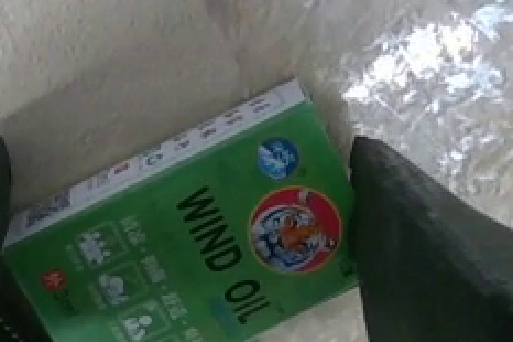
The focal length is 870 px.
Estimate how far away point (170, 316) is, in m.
0.142
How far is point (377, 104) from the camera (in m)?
0.155
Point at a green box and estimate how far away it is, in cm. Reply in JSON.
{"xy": [159, 263], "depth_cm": 14.0}
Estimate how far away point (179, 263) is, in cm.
14.0
